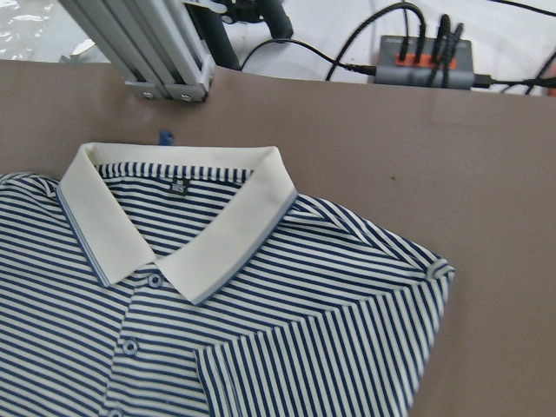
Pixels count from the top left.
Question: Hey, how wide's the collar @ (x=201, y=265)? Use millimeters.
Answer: about 110 mm

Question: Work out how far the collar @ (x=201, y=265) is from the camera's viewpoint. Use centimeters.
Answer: about 29.9 cm

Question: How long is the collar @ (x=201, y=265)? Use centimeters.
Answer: about 16.1 cm

